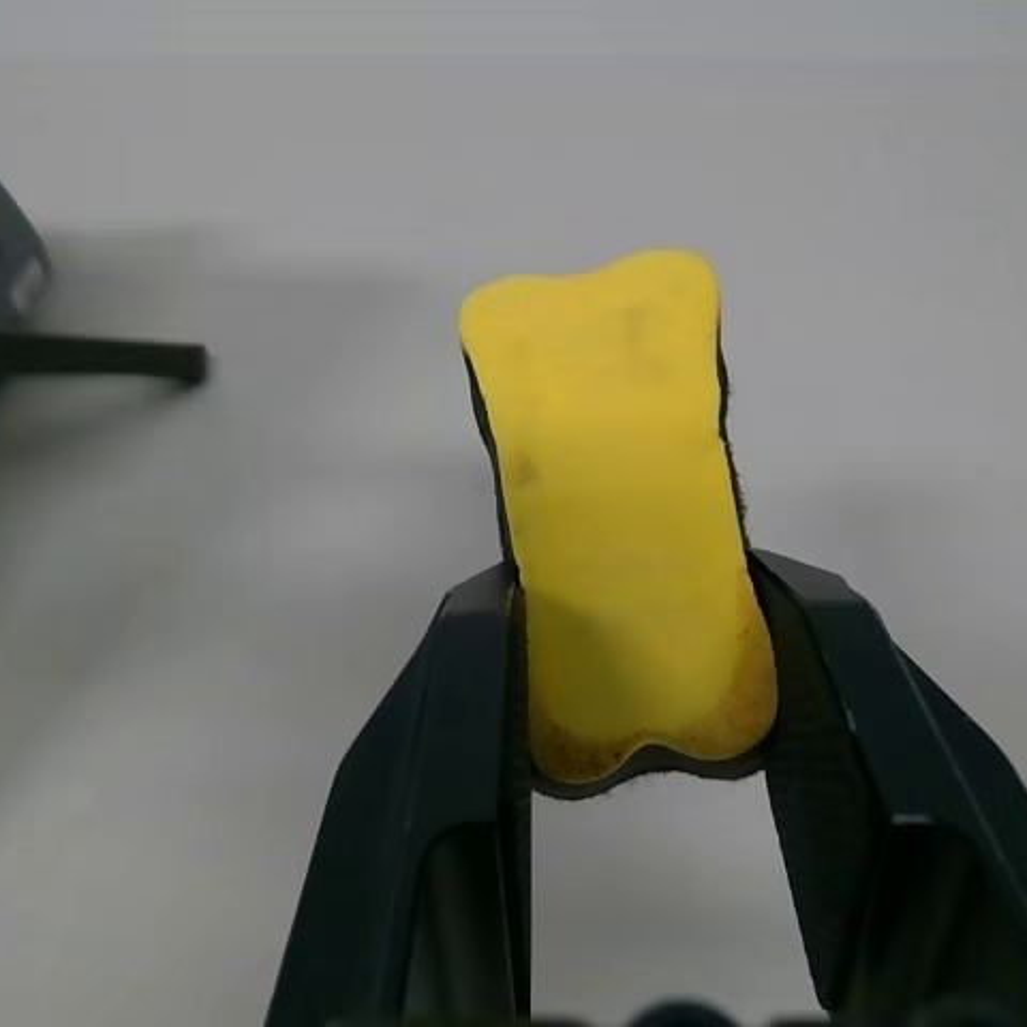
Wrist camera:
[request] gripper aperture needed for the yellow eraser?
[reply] 0.026 m
